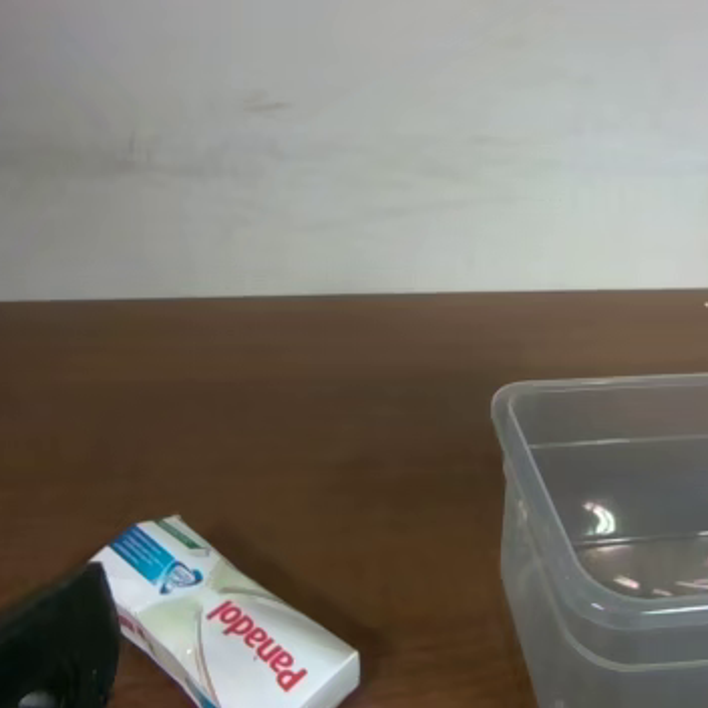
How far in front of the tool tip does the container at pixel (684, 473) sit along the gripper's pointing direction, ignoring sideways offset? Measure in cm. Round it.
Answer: 20 cm
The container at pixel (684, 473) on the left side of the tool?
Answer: Nope
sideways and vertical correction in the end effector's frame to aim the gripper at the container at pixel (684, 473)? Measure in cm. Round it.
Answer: Right by 12 cm, then down by 12 cm
